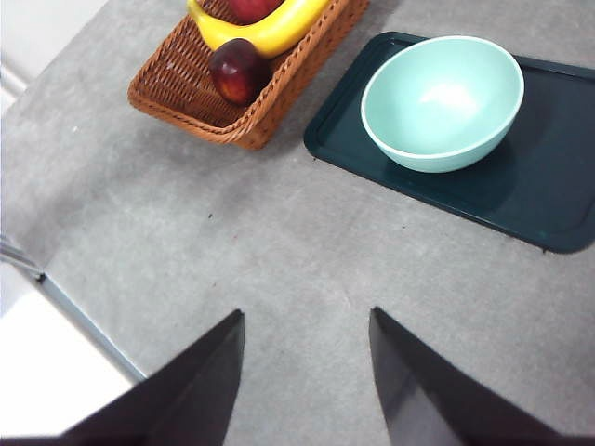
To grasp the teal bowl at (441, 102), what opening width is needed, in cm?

12.0 centimetres

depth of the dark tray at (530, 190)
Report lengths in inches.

Roughly 12.8 inches.

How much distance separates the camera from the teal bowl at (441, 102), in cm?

Looks like 38.1 centimetres.

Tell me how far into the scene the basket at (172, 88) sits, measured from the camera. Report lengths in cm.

Estimated at 50.1 centimetres.

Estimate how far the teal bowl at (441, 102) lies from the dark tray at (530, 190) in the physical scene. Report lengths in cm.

It comes to 11.3 centimetres.

